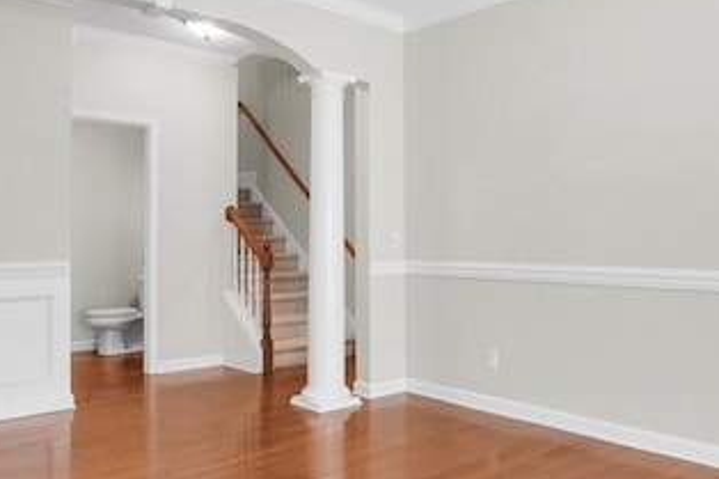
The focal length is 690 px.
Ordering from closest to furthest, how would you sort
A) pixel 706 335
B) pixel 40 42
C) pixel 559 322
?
pixel 706 335 → pixel 559 322 → pixel 40 42

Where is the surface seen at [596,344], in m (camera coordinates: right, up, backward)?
(1.41, -0.62, -3.94)

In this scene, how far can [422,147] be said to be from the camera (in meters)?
5.06

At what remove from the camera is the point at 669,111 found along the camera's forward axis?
357cm

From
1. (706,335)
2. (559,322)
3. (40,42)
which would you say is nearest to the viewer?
(706,335)

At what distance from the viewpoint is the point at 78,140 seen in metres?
7.70

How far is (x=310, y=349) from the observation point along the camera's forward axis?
16.0 ft

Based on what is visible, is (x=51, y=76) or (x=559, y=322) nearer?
(x=559, y=322)

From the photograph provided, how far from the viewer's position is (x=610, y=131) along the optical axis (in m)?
3.86

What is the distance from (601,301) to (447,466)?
132 centimetres

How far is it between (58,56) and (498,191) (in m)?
3.22

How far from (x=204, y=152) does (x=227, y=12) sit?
90.5 inches

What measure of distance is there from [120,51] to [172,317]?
2.26 m

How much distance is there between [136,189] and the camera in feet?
26.3

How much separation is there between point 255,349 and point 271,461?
2.43 meters

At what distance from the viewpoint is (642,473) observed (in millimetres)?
3319

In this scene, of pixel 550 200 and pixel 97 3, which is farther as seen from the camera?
pixel 97 3

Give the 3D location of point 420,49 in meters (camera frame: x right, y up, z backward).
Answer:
(0.47, 1.41, -5.06)

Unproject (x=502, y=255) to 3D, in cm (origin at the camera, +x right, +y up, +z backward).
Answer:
(97, -11, -450)

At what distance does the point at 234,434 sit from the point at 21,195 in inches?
86.8

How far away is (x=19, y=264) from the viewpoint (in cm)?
484

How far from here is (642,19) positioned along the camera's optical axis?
12.1 ft

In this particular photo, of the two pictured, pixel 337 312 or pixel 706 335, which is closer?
pixel 706 335
